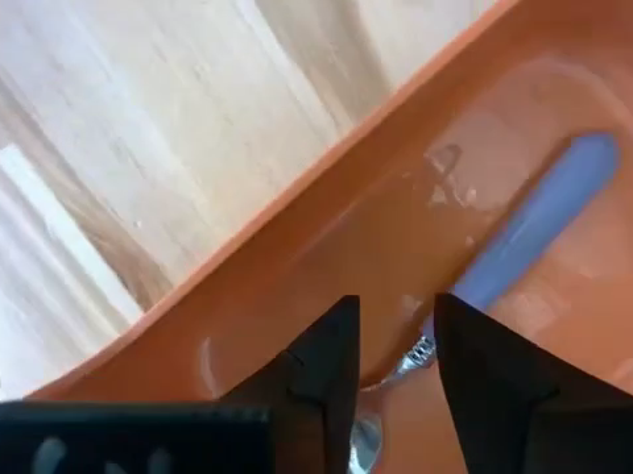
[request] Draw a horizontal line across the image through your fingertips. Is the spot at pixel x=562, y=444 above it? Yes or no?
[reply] No.
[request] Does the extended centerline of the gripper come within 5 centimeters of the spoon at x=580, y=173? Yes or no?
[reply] No
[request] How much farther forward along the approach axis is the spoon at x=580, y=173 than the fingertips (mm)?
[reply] 35 millimeters forward.
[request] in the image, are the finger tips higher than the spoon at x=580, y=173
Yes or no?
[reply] No.
